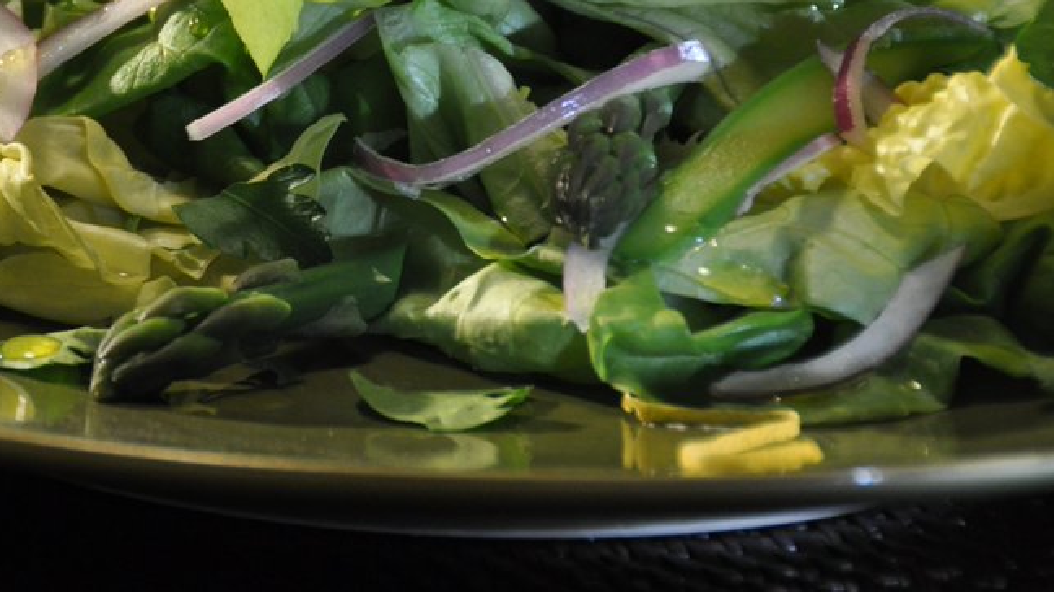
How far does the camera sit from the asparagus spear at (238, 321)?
37.1 cm
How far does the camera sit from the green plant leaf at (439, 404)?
36.6 cm
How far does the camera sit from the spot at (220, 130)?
40.4 cm
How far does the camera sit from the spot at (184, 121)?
41.2 cm
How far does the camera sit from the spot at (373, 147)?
40.7 cm
